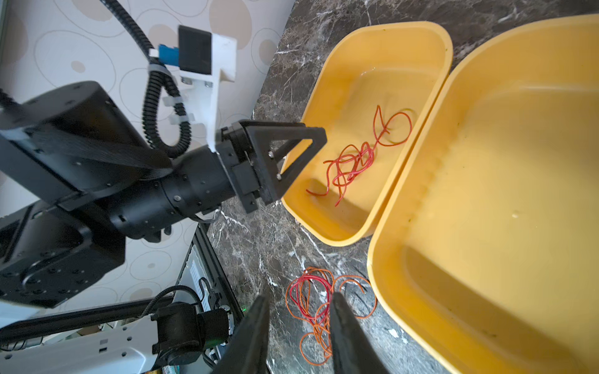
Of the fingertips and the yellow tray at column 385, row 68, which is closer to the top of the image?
the yellow tray at column 385, row 68
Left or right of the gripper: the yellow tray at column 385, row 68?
right
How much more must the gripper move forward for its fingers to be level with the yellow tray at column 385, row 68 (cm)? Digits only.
26.8
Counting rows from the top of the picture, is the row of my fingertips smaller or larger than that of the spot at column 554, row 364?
smaller
